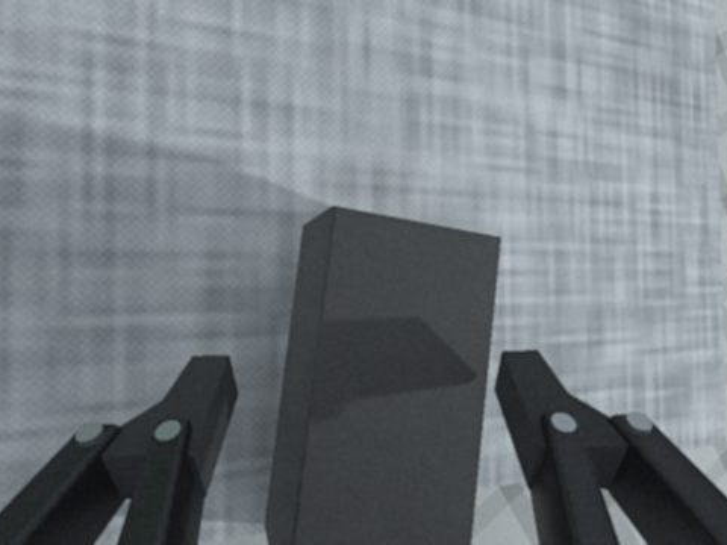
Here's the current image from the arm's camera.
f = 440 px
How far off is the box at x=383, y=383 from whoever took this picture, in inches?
The depth is 4.3 inches.
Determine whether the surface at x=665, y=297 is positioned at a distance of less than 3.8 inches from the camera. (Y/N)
N
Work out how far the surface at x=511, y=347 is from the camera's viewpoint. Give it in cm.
Around 17.0 centimetres.
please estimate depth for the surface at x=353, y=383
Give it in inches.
It's 4.2 inches away.
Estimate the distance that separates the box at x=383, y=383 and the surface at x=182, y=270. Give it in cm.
Roughly 7.0 centimetres in a straight line.
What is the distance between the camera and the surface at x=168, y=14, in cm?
I'd say 13.5 centimetres.
